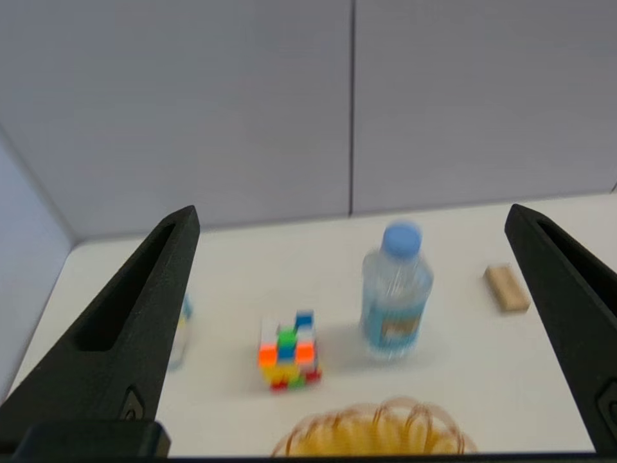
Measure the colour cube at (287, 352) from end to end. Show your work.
Real span ≈ 7.1 cm
Endpoints: (283, 323), (292, 388)
Apparent span = sqrt((292 - 283)^2 + (388 - 323)^2) = 66 px
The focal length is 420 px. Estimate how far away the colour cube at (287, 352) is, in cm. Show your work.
Depth = focal length * real span / apparent span = 420 * 7.1 / 66 = 45.2 cm
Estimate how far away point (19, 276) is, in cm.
49.6
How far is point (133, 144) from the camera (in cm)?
50.1
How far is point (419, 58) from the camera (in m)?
0.452
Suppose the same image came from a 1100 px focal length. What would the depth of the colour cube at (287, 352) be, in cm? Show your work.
Depth = focal length * real span / apparent span = 1100 * 7.1 / 66 = 118.3 cm
